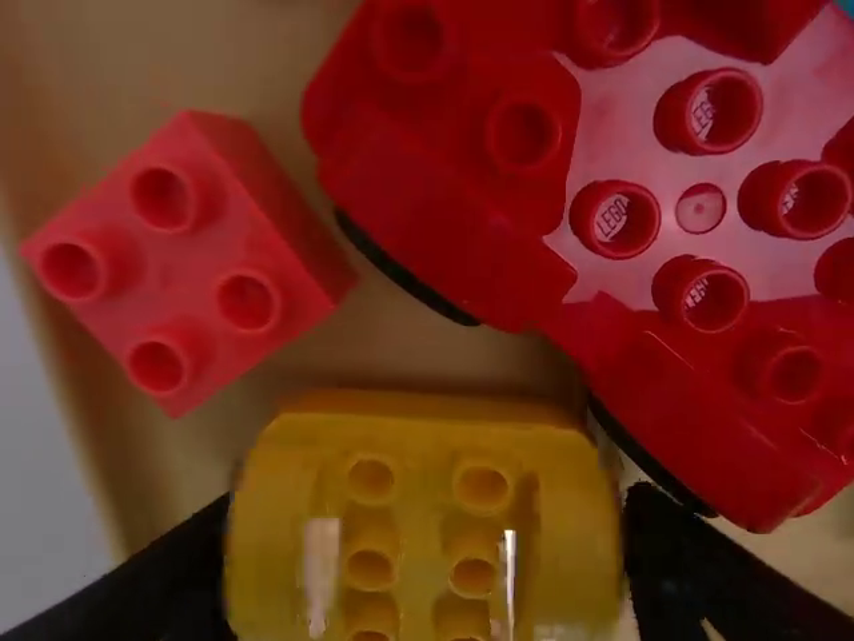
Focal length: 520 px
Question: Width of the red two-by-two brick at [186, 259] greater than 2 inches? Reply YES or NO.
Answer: NO.

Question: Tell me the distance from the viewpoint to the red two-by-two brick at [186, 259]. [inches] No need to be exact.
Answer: About 3 inches.

